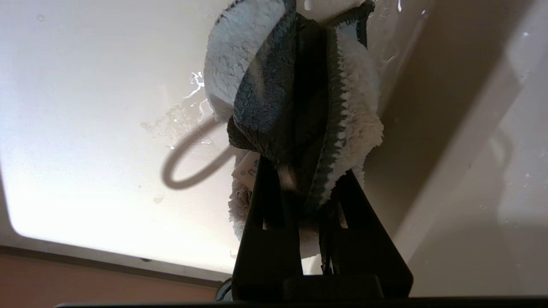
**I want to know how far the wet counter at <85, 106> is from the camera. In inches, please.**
6.3 in

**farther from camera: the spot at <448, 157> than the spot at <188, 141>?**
no

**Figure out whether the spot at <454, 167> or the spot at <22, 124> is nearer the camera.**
the spot at <454, 167>

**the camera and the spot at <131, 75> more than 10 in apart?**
no

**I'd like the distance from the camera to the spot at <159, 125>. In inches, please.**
6.5 in

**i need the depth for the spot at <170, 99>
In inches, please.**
6.3 in

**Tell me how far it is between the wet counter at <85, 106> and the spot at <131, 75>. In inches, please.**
1.3 in

